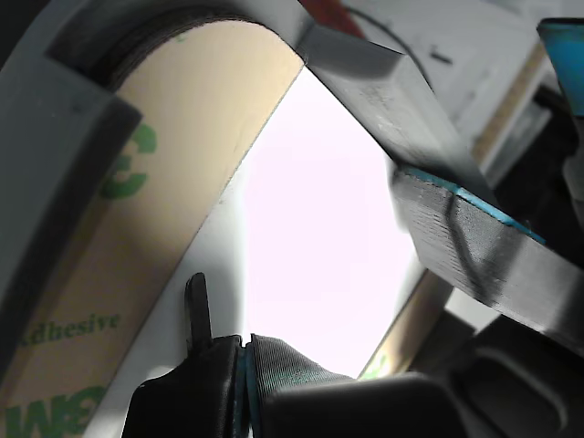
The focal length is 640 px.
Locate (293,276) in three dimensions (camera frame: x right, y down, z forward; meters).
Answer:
(-0.002, 0.009, 0.140)

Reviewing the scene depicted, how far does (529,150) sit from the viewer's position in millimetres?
2053

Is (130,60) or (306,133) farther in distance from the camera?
(306,133)

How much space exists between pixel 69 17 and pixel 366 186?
8.5 centimetres

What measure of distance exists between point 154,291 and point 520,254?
0.08m

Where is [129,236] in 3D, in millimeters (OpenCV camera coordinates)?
(-28, 1, 97)

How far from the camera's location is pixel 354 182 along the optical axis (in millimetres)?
141

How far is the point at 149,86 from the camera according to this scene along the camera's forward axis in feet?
0.28

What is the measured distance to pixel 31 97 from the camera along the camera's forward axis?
0.07 m

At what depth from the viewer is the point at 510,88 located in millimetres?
1637

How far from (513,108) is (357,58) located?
1.64 metres

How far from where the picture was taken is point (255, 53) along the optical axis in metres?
0.10

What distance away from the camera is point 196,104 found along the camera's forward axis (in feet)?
0.31

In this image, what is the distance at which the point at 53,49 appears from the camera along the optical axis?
0.08 metres

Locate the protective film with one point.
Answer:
[138, 236]

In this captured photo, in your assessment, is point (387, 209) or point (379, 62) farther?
point (387, 209)

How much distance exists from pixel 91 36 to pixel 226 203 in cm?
4.2

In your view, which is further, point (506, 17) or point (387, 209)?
point (506, 17)
